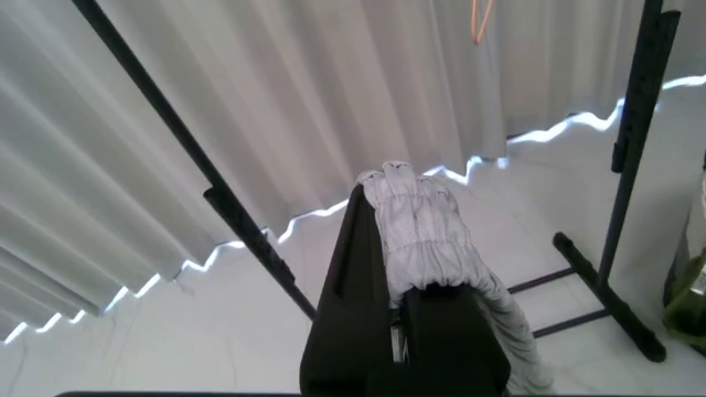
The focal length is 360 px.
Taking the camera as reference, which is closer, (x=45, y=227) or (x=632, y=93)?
(x=632, y=93)

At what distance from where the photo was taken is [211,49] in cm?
111.1

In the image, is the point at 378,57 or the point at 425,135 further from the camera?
the point at 425,135

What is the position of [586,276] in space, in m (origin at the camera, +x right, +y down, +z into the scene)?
(0.670, 0.221, 1.014)

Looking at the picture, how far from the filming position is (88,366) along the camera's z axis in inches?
55.58

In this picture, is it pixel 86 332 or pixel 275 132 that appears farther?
pixel 86 332

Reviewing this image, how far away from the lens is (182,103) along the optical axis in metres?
1.175

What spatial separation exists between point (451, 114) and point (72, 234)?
1.546 m

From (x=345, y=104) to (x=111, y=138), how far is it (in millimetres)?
840

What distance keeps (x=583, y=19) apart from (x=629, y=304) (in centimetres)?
95.1

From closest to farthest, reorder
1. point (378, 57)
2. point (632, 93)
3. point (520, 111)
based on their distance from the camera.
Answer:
point (632, 93), point (378, 57), point (520, 111)

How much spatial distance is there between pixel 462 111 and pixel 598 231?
604 millimetres

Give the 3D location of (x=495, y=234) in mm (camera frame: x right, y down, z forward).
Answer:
(501, 123, 1243)

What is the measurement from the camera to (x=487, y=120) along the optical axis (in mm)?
1366

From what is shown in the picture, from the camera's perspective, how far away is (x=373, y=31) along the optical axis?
114.6cm

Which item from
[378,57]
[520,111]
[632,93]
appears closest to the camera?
[632,93]

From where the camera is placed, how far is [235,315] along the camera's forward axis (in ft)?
4.466

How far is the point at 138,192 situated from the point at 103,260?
0.395m

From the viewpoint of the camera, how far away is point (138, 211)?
1.396 metres

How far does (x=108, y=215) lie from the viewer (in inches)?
54.15

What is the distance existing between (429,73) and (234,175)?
0.814 m

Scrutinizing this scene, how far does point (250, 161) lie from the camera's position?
1.398 metres

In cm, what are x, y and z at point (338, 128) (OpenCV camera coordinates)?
(-5.2, -26.2, 132.2)
